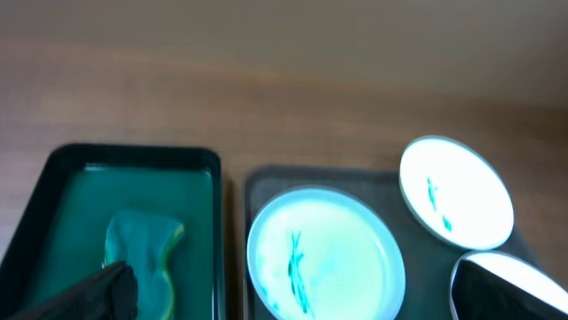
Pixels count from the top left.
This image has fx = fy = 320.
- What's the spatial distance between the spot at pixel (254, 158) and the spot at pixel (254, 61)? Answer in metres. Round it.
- 0.24 m
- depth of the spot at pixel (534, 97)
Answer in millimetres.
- 774 mm
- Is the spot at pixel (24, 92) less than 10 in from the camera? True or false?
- false
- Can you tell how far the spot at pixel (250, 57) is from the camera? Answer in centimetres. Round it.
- 61 cm
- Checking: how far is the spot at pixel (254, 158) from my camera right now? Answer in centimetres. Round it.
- 47 cm
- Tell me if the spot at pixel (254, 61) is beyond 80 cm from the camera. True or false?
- false
